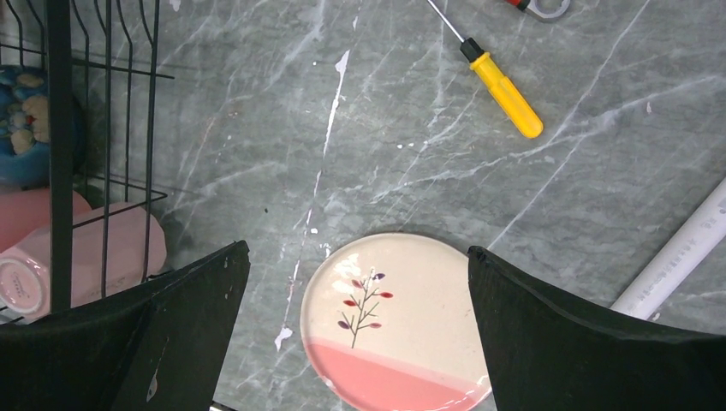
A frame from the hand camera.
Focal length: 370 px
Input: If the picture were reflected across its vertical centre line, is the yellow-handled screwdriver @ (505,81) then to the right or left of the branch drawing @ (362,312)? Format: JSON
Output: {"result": "left"}
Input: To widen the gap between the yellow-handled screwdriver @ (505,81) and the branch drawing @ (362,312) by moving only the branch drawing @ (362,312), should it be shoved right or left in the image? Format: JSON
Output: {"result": "left"}
